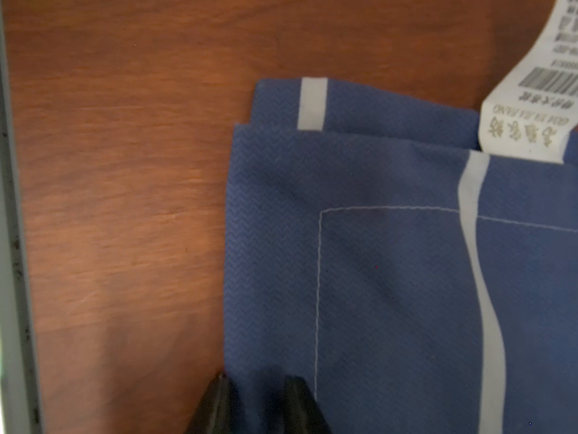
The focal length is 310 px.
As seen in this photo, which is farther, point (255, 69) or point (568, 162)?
point (568, 162)

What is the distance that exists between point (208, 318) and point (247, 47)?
78 mm

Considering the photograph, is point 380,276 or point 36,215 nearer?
point 36,215

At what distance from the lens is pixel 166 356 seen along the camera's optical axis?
0.09 m

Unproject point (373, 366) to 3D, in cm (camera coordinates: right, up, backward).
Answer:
(2.6, -4.4, -9.8)

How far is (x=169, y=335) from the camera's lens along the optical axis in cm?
8.7

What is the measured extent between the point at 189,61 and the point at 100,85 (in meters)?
0.03

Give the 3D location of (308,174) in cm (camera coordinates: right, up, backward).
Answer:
(0.6, 1.2, -9.5)

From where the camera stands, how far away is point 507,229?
0.377 feet

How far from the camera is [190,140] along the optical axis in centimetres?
9.1

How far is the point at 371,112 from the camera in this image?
0.342 ft

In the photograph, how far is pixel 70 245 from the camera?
0.08 meters

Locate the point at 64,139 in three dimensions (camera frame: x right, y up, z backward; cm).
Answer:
(-6.3, 2.0, -8.2)

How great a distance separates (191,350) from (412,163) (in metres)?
0.09

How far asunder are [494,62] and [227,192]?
10.8 centimetres

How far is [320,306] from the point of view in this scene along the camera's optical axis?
0.315 feet

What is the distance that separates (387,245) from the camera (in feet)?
0.34

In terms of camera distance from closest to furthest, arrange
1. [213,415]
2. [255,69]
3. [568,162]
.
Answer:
[213,415] → [255,69] → [568,162]

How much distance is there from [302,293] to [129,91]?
7.5 centimetres

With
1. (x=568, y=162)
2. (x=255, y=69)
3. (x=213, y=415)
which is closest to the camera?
(x=213, y=415)

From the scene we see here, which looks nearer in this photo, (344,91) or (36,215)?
(36,215)

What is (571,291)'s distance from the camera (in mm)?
120

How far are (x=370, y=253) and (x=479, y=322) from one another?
46 mm
